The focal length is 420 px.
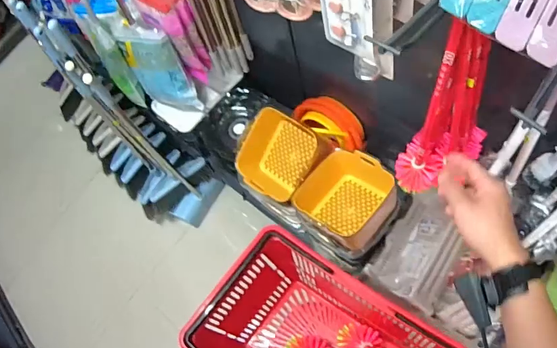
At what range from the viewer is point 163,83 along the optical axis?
4.518ft

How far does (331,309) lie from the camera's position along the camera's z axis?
3.217 feet

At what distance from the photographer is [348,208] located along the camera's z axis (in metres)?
1.194

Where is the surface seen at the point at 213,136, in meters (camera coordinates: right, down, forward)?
(-0.237, -0.132, 1.491)

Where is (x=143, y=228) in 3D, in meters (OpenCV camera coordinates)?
(-0.637, 0.258, 1.873)

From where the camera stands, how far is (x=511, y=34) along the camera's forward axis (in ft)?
0.855

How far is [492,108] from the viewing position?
0.884 metres

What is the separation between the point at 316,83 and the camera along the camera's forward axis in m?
1.392

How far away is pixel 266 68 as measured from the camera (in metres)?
1.526

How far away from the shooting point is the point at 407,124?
4.167ft

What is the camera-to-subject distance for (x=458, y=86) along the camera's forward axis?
2.046ft

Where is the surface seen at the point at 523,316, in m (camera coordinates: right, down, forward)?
(0.240, 0.151, 0.351)
